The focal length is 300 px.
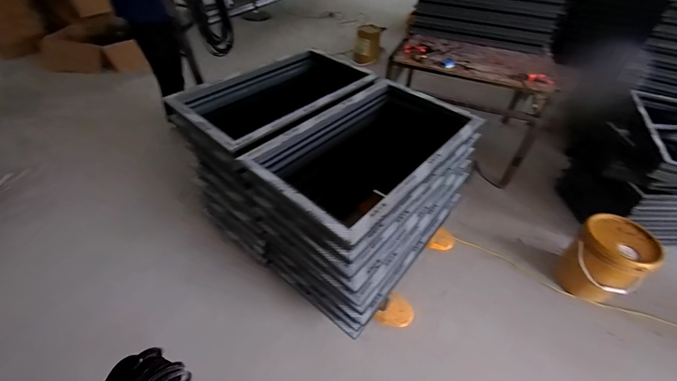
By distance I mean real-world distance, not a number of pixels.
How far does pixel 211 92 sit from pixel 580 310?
2106 millimetres

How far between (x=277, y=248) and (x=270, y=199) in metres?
0.345

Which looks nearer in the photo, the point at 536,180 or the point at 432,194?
the point at 432,194

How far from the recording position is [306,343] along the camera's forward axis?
1.375 m

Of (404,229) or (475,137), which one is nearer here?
(404,229)

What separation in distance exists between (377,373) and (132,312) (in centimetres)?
126.5

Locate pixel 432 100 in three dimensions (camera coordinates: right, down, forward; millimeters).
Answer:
(463, -447, 1507)

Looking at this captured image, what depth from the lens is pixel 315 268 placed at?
3.796 ft

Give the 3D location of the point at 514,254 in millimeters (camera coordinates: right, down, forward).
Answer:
(1010, 369, 1749)

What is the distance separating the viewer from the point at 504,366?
136.2cm

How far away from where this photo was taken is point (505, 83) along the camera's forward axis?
65.01 inches

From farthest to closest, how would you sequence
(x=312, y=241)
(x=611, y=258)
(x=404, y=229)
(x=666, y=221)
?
(x=666, y=221), (x=611, y=258), (x=404, y=229), (x=312, y=241)

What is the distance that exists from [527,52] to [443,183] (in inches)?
52.77

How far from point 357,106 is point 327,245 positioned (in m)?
0.733

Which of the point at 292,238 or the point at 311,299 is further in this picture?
the point at 311,299

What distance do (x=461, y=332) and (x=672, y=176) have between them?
1254 millimetres

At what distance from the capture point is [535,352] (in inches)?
58.83

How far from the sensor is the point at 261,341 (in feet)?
4.398

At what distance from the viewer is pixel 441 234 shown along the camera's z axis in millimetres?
1683

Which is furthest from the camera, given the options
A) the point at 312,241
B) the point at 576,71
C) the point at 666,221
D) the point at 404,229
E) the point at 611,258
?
the point at 576,71

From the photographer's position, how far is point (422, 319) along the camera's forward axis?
4.829ft

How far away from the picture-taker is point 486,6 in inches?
76.76

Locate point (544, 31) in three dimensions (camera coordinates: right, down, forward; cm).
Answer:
(125.9, -97.5, 186.1)
